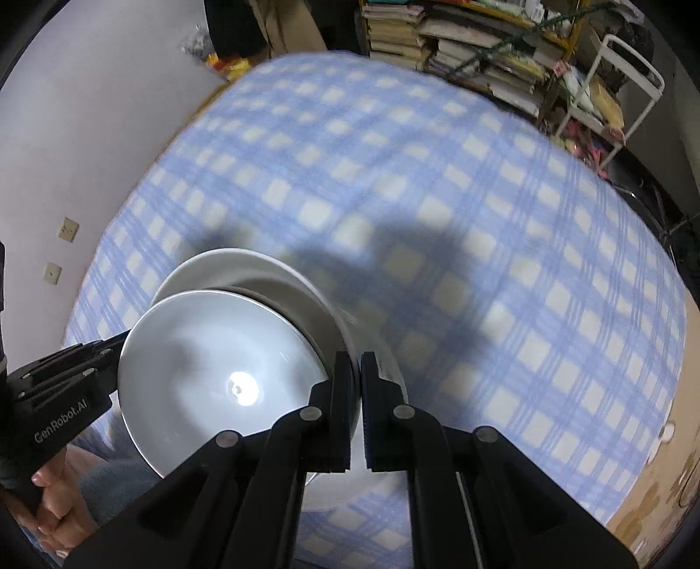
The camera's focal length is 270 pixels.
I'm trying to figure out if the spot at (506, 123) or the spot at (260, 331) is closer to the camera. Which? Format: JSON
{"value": "spot at (260, 331)"}
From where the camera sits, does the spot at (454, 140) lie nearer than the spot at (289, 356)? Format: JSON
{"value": false}
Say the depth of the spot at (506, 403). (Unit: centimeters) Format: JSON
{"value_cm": 19.2}
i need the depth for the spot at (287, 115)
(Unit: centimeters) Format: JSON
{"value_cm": 29.1}
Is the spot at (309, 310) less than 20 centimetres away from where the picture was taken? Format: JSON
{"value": true}
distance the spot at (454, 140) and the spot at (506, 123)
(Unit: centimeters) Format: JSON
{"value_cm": 9.5}
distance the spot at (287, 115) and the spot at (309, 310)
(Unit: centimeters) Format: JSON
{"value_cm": 29.3}
